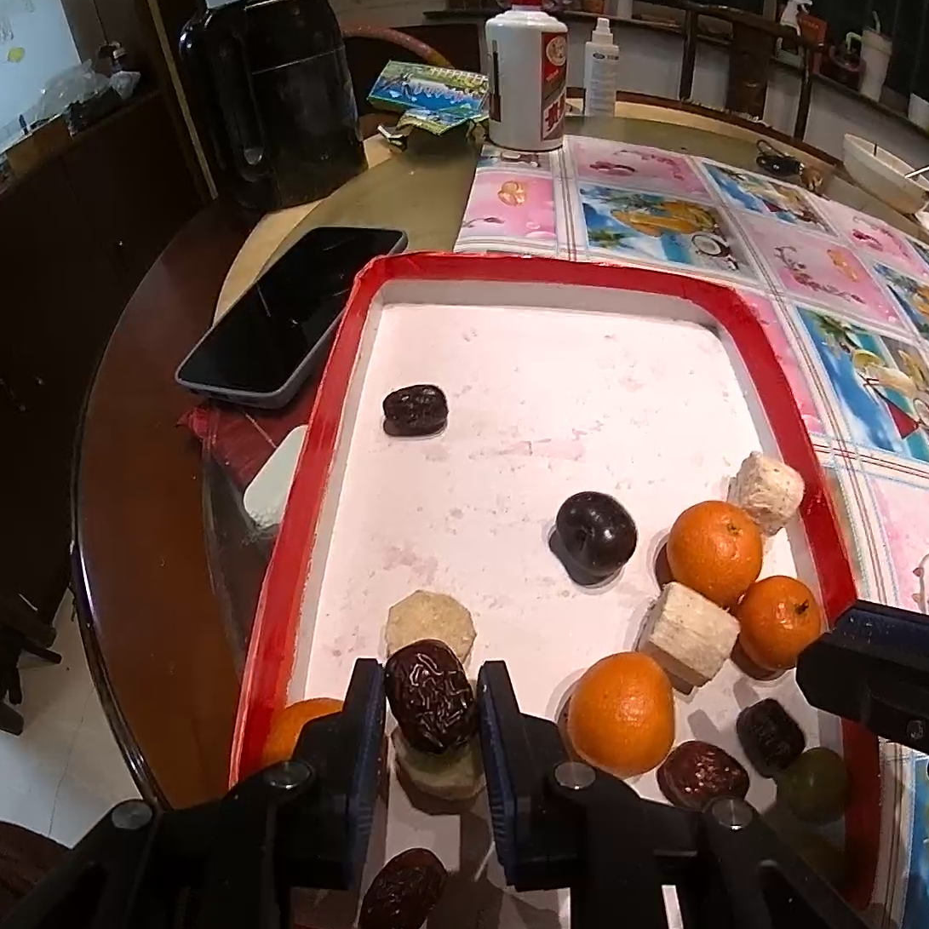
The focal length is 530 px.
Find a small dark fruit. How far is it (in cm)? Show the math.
Pixel: (415, 410)
Edge pixels: (383, 412), (447, 408)
Size in the image = √((447 − 383)² + (412 − 408)²) = 64 px
True size ≈ 2.6 cm
Distance = focal length × true size / size in the image = 530 × 2.6 / 64 = 21.5 cm
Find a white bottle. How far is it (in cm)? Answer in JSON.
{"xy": [518, 99], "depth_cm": 35.6}
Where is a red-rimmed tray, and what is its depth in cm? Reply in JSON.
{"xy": [627, 383], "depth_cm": 22.9}
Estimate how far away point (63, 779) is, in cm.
87.5
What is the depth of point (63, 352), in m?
0.931
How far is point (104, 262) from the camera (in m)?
0.957
